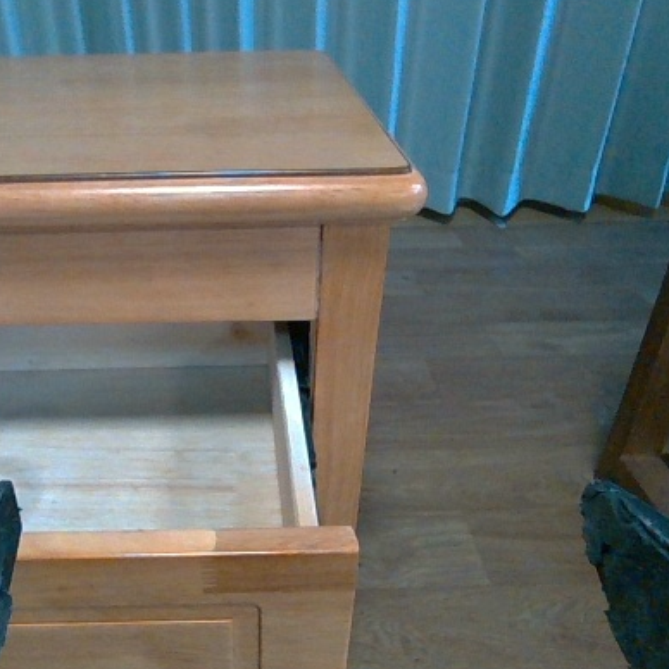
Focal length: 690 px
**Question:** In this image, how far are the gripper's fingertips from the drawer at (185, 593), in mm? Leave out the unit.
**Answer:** 198

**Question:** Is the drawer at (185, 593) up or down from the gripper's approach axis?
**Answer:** down

